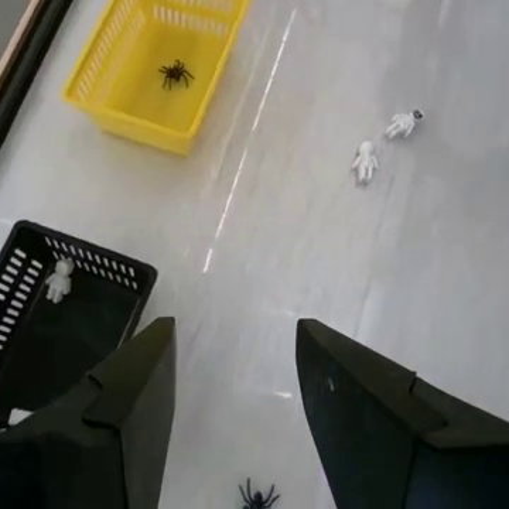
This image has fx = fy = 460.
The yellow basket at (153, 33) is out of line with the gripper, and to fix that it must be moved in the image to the right.
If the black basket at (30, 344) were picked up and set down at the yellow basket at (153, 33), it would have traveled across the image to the right.
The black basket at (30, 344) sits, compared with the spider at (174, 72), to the left in the photo.
